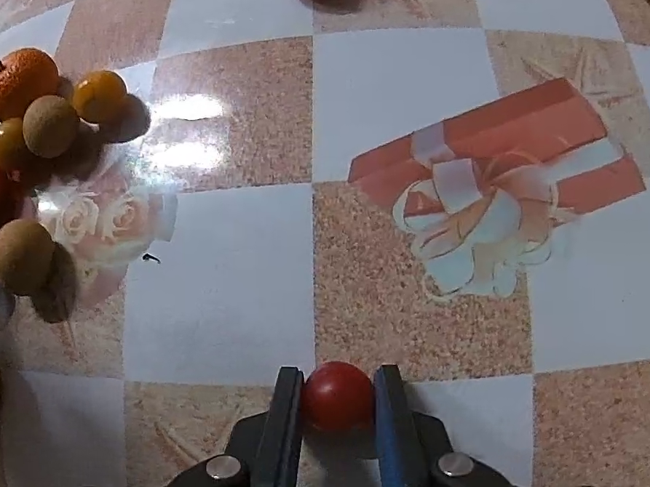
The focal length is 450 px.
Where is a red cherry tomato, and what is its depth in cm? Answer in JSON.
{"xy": [336, 395], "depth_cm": 11.3}
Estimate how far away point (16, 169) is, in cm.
14.8
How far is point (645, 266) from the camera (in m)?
0.12
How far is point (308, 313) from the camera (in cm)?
13.4
